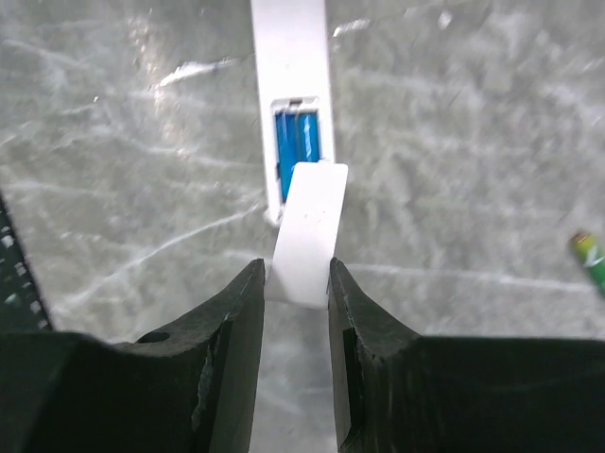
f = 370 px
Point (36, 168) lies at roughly 0.196m from the camera.
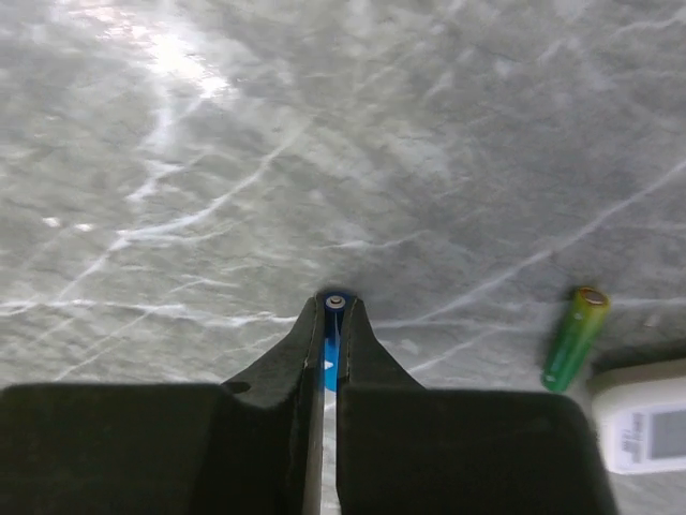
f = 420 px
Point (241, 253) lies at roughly 0.141m from the camera.
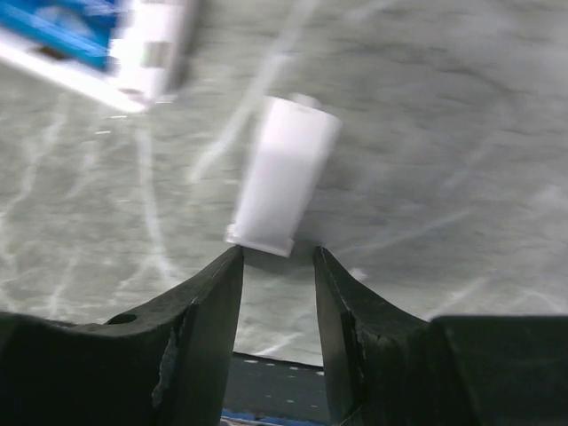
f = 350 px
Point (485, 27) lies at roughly 0.099m from the camera.
